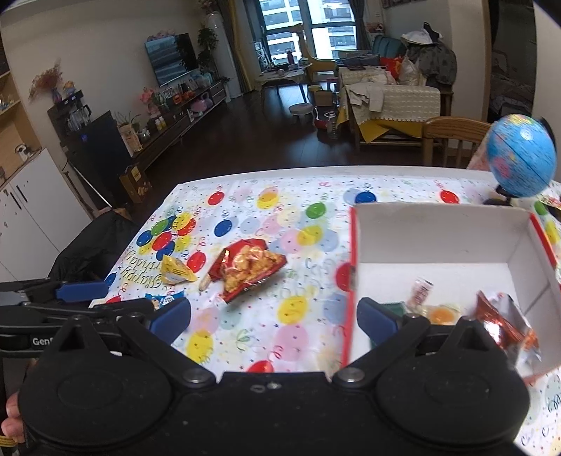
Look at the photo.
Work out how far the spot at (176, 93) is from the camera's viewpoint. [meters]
about 3.009 m

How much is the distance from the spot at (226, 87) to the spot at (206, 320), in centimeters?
about 456.8 cm

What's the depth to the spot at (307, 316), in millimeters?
about 333 mm

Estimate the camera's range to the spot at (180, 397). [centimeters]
about 4.8 cm

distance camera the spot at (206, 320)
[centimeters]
about 35.9 cm

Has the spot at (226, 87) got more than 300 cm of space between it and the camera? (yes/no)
yes

